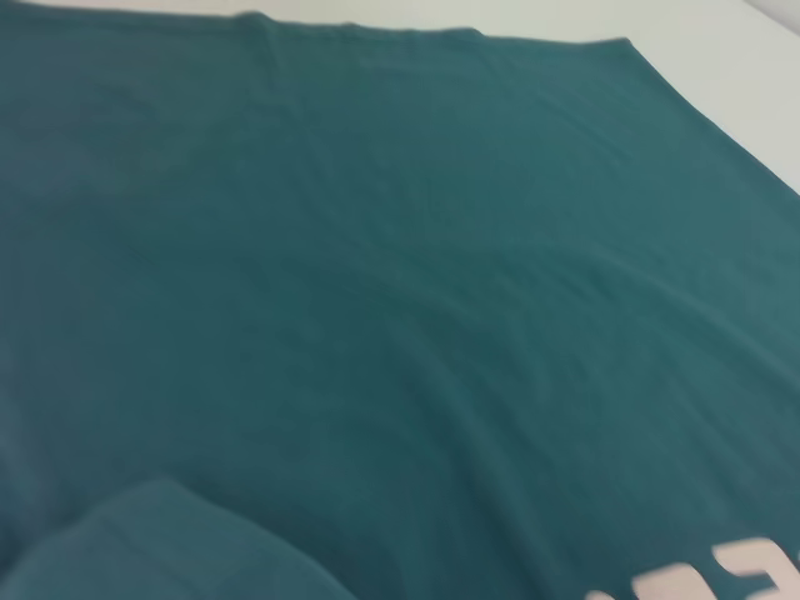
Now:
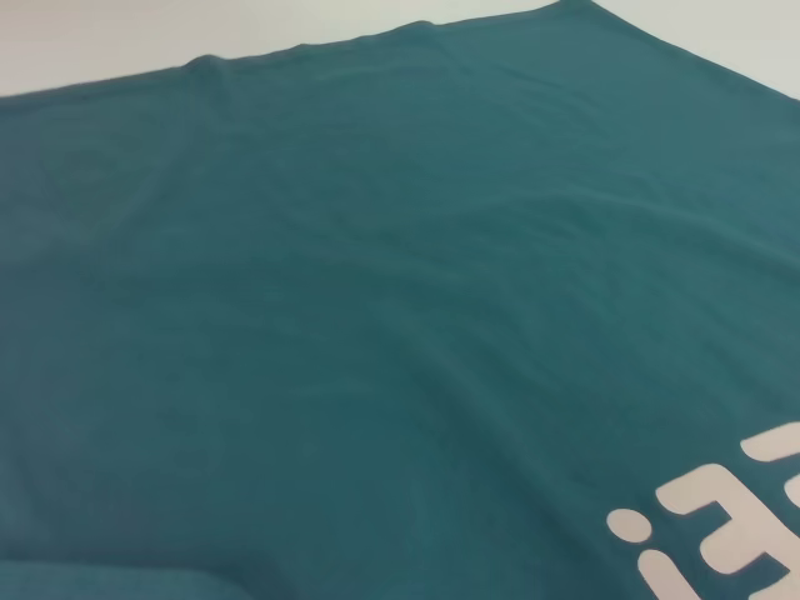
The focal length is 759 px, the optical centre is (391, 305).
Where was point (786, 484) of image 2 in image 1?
[747, 597]
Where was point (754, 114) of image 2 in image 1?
[767, 209]
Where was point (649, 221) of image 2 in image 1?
[658, 300]
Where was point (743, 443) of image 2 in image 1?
[714, 548]
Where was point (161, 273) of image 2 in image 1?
[190, 246]
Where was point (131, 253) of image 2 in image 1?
[162, 217]
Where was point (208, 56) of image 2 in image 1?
[257, 14]
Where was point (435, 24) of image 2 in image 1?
[483, 34]
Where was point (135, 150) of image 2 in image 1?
[174, 102]
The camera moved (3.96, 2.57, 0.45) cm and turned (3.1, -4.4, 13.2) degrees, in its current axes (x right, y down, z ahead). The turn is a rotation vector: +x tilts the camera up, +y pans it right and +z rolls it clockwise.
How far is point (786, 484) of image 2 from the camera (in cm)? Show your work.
In image 1: (747, 597)
Lens distortion: small
Without the rotation = (747, 597) rotated by (-3.1, 4.4, -13.2) degrees = (896, 556)
Parallax in x = 896 − 786 = 110 px
Pixels from centre = 896 − 391 = 505 px
Depth = (focal length × move right − pixels from centre × move ahead) / parallax = (759 × 3.96 − 505 × 0.45) / 110 = (3005.64 − 227.25) / 110 = 2778.39 / 110 = 25.3 cm
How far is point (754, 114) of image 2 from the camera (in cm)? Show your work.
In image 1: (767, 209)
Lens distortion: small
Without the rotation = (767, 209) rotated by (-3.1, 4.4, -13.2) degrees = (810, 154)
Parallax in x = 810 − 754 = 56 px
Pixels from centre = 810 − 391 = 419 px
Depth = (focal length × move right − pixels from centre × move ahead) / parallax = (759 × 3.96 − 419 × 0.45) / 56 = (3005.64 − 188.55) / 56 = 2817.09 / 56 = 50.3 cm
